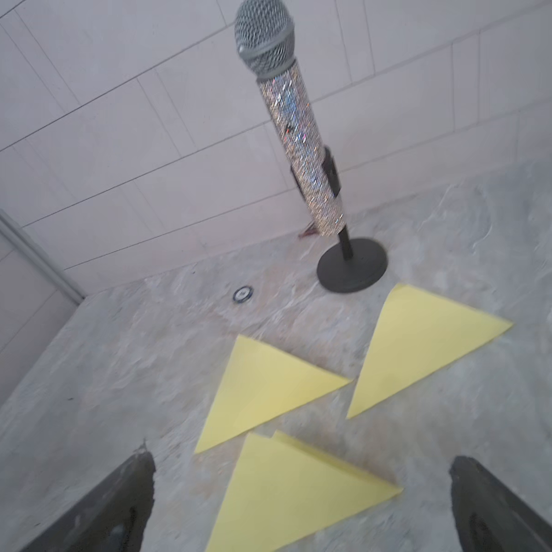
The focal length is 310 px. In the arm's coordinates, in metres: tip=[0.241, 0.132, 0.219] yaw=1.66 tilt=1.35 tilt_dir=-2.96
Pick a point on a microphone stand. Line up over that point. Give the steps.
Microphone stand: at (351, 267)
Where the gripper would land: below the image
Offset right in the image ≈ 0.001 m
Offset up in the image ≈ 0.349 m
Image right, in the arm's axes = (cos(yaw), sin(yaw)) = (cos(1.66), sin(1.66)) = (-0.089, 0.996)
Image up, in the arm's axes = (-sin(yaw), cos(yaw)) = (-0.996, -0.089)
Move = offset right * image right + offset up * image up = 0.001 * (-0.089, 0.996) + 0.349 * (-0.996, -0.089) = (-0.348, -0.030) m
Target = tip + move = (0.241, 0.132) + (-0.348, -0.030) = (-0.107, 0.102) m
Distance to move = sqrt((-0.348)^2 + (-0.030)^2) = 0.349 m
Already lined up (within 0.02 m)? 0.349 >= 0.02, so no
